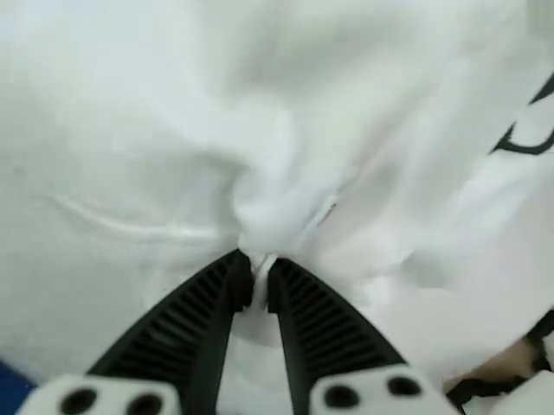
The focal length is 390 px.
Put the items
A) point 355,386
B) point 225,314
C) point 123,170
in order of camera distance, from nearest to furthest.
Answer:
point 355,386 → point 225,314 → point 123,170

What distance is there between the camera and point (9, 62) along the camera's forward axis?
0.120 m

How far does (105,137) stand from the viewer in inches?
5.41

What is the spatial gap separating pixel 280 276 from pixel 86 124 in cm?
8.5

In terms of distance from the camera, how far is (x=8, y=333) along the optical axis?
168mm

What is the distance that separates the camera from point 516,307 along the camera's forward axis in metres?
0.175

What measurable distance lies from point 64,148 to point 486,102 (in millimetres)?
145

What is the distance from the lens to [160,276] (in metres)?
0.159

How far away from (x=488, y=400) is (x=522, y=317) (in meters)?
0.053

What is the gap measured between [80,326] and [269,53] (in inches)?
5.36

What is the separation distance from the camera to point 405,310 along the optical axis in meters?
0.173

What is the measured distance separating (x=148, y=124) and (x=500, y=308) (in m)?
0.166

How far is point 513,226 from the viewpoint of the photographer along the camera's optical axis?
15.6 cm

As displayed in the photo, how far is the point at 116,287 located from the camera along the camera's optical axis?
16.0cm

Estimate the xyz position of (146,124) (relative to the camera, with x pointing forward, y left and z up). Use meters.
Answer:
(0.134, 0.044, 0.028)

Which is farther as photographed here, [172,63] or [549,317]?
[549,317]

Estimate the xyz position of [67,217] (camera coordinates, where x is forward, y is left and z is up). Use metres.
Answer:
(0.144, 0.077, -0.004)

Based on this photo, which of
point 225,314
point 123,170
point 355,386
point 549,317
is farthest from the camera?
point 549,317

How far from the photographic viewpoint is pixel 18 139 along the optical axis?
0.131 m

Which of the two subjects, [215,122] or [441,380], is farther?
[441,380]

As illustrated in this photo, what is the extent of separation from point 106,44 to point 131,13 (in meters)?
0.013

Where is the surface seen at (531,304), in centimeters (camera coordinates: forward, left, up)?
(17.5, -11.4, -4.3)

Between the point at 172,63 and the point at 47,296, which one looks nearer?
the point at 172,63
